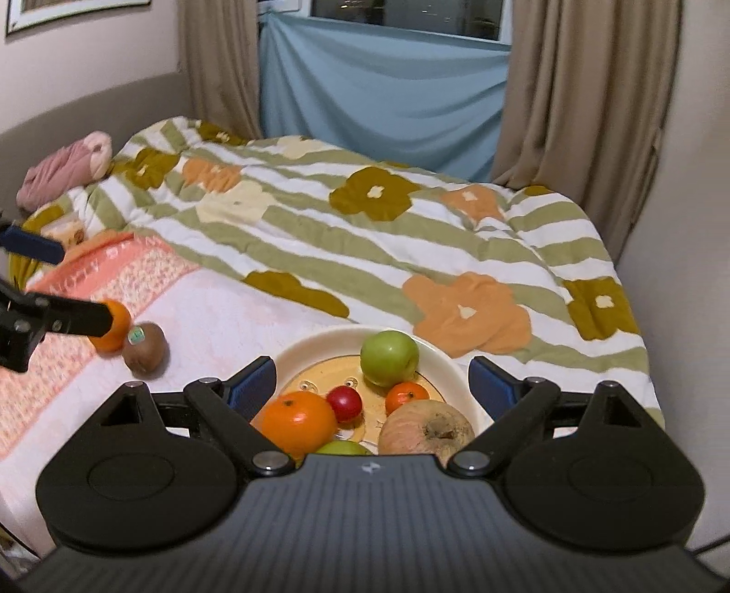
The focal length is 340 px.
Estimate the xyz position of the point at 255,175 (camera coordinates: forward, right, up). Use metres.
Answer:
(1.048, -0.365, 0.398)

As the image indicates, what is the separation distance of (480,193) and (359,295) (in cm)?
64.8

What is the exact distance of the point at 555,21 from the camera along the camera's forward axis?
68.1cm

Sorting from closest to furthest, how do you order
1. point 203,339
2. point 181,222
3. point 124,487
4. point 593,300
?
1. point 124,487
2. point 203,339
3. point 593,300
4. point 181,222

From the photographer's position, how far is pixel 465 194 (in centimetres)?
104.6

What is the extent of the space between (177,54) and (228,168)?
94.7cm

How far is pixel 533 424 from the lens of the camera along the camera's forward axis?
0.074 meters

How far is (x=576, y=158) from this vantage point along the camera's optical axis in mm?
948

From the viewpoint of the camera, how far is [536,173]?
102.4cm

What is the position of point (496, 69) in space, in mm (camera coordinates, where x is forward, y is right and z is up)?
(1068, 526, 896)

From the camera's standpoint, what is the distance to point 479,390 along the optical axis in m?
0.131

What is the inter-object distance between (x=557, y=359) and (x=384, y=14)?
1.456 m

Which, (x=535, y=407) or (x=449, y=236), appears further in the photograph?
(x=449, y=236)

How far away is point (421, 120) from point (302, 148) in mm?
525

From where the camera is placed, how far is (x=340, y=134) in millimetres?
1461

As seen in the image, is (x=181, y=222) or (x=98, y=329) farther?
(x=181, y=222)

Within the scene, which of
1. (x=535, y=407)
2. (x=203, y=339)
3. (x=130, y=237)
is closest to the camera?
(x=535, y=407)

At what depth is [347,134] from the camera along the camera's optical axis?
4.763 feet

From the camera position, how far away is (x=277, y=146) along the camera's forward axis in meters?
1.288

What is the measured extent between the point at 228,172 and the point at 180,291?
2.610ft

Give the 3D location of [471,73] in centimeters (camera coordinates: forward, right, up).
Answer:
(111.7, 43.0, 89.4)

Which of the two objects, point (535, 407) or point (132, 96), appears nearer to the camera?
point (535, 407)

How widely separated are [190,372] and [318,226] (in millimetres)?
605
